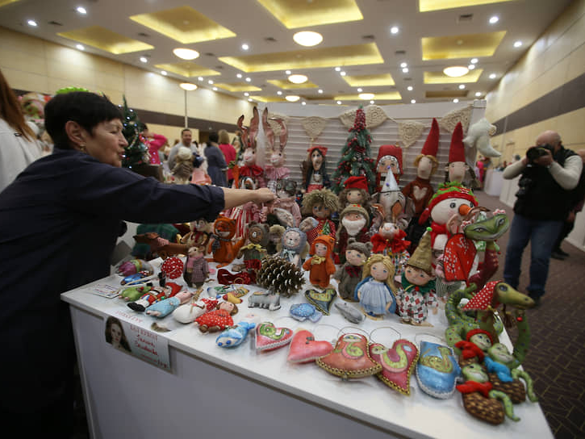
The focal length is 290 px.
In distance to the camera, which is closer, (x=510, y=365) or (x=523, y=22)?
(x=510, y=365)

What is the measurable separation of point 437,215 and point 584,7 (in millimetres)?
7223

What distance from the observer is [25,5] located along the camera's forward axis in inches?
237

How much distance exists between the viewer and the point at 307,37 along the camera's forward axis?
6170 millimetres

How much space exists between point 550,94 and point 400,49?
12.3 ft

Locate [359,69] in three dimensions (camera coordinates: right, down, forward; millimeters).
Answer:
(2022, -4521, 8808)

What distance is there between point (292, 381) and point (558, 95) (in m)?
8.97

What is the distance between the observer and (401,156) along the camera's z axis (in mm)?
2319

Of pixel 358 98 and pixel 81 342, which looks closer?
pixel 81 342

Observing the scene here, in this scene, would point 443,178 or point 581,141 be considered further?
point 581,141

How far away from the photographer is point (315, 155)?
8.16ft

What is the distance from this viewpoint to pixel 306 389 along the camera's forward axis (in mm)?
904

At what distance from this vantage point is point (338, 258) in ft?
6.61

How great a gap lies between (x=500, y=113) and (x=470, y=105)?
1130cm

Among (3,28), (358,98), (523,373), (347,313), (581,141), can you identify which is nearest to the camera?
(523,373)

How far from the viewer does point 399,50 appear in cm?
715

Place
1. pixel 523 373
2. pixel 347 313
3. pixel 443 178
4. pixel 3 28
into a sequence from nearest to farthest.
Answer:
pixel 523 373
pixel 347 313
pixel 443 178
pixel 3 28

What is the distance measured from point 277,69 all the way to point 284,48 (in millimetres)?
2215

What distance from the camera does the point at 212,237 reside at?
1973 millimetres

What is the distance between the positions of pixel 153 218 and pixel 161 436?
0.99 metres

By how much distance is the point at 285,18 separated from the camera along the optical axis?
624 centimetres

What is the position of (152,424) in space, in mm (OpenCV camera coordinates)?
(-634, 924, 1321)

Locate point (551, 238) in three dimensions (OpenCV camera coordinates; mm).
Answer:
(2402, 175, 2704)
